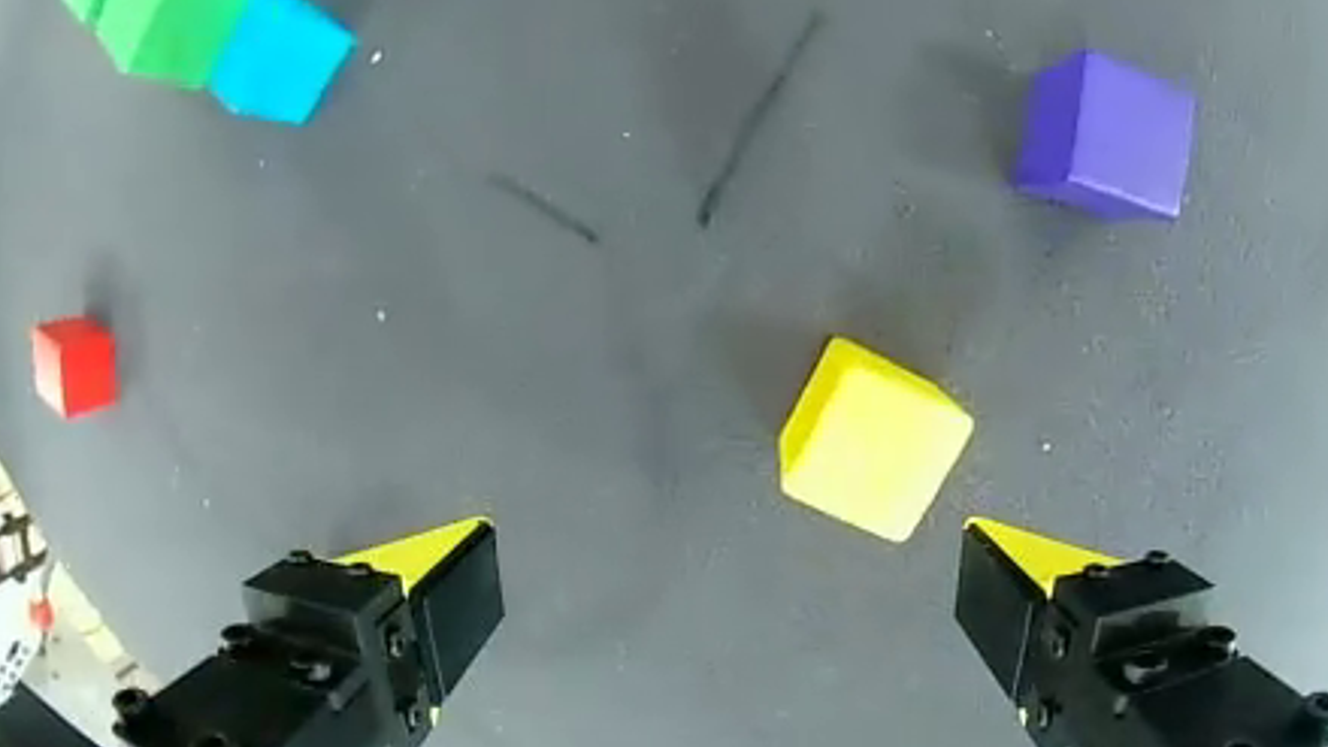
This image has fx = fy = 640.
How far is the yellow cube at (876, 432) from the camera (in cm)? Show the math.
Real size ≈ 3.2 cm
Edge pixels: (832, 516), (907, 374)
Apparent size = √((907 − 832)² + (516 − 374)²) = 161 px
Depth = focal length × real size ÷ apparent size = 640 × 3.2 ÷ 161 = 12.7 cm
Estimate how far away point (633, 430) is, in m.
0.15
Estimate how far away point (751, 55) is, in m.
0.14
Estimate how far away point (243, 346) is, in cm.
15.5
